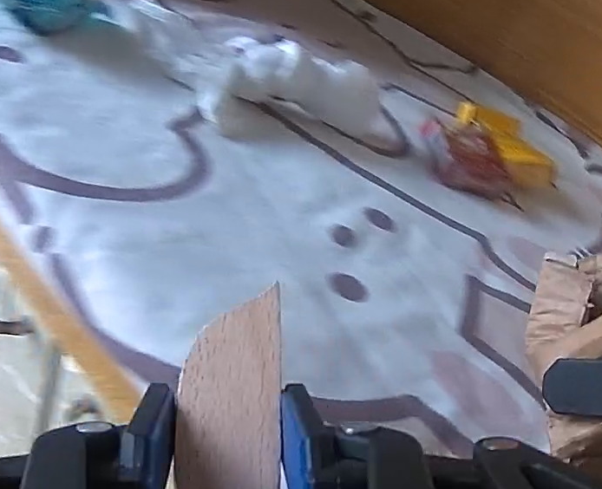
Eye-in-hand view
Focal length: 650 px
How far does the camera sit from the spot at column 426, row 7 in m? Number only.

0.762

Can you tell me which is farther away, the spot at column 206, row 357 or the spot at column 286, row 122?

spot at column 286, row 122

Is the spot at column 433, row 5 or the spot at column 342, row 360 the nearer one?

spot at column 342, row 360

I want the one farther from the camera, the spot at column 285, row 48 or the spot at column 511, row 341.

spot at column 285, row 48

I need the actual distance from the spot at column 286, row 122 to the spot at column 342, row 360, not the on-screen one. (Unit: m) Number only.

0.226

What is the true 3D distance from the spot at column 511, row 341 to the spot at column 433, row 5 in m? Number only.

0.538

